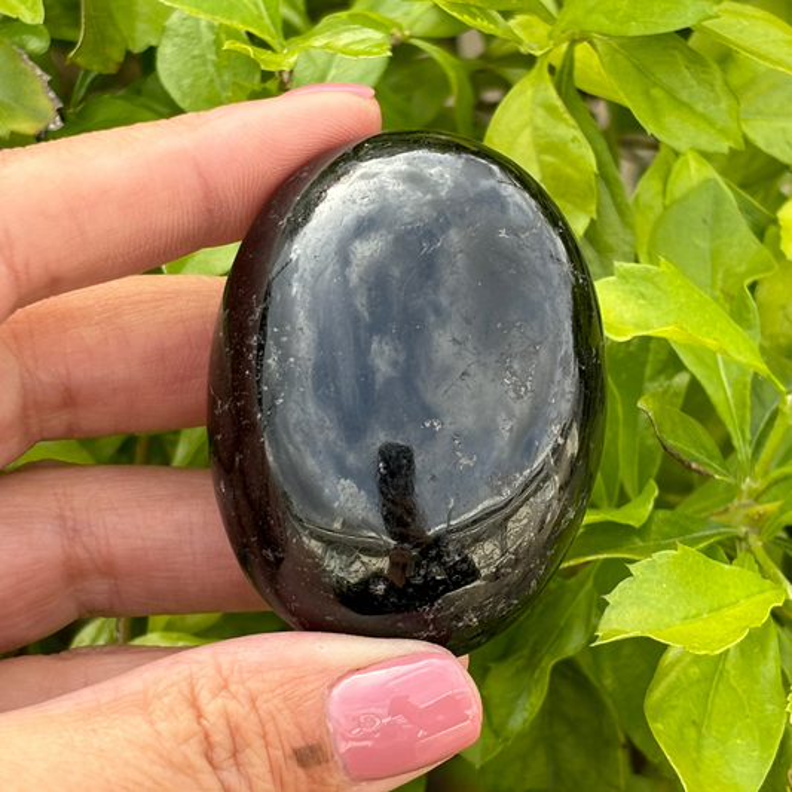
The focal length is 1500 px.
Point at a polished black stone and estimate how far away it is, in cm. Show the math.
Position in the image: (406, 391)
Opposite edges: (393, 632), (419, 132)
Size in the image = sqrt((419 - 393)^2 + (632 - 132)^2) = 501 px
Physical size ≈ 5.9 cm
Distance = focal length * physical size / size in the image = 1500 * 5.9 / 501 = 17.7 cm
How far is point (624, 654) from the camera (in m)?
0.21
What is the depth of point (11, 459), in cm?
23.7
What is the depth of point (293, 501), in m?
0.18
